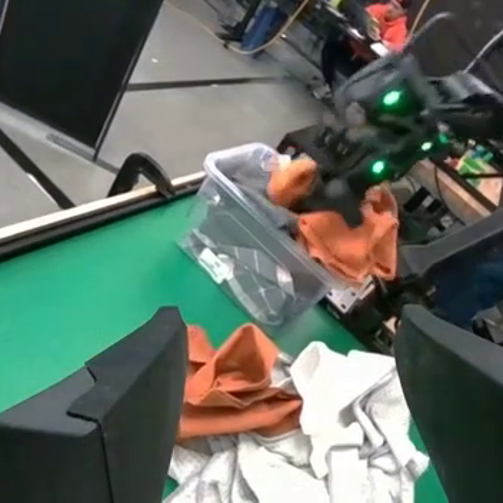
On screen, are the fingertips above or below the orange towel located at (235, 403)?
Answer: The fingertips appear above the orange towel located at (235, 403) in the shot.
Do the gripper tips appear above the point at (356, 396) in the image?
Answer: Yes.
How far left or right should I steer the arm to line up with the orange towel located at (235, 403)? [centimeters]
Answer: For the orange towel located at (235, 403): 2.3 centimeters left.
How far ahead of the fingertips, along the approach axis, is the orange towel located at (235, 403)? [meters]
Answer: 0.275 meters ahead.
